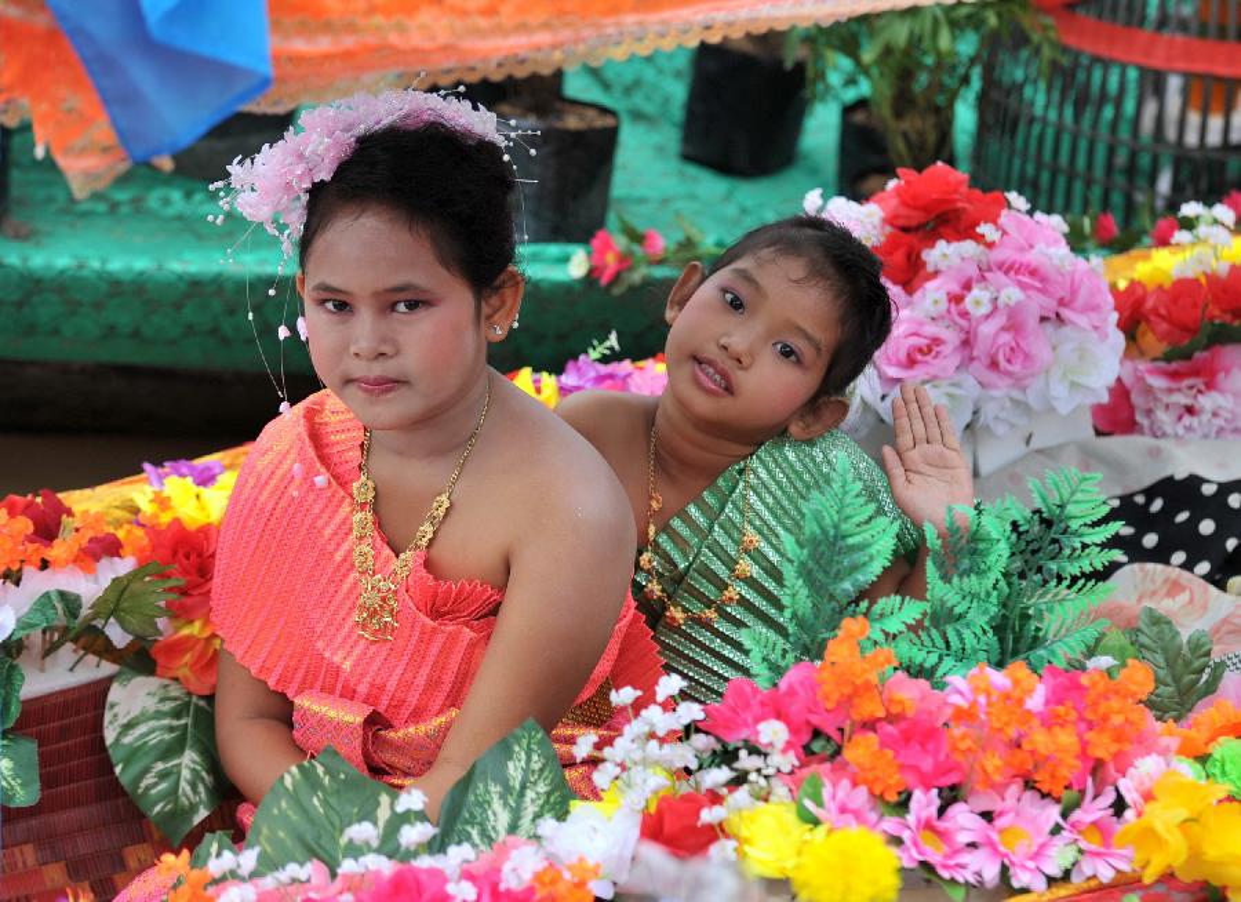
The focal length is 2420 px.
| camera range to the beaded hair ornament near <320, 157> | 1.52 meters |
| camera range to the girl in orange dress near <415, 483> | 1.59 meters |
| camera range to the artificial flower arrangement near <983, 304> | 1.98 meters |
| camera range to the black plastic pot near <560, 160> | 3.01 meters |
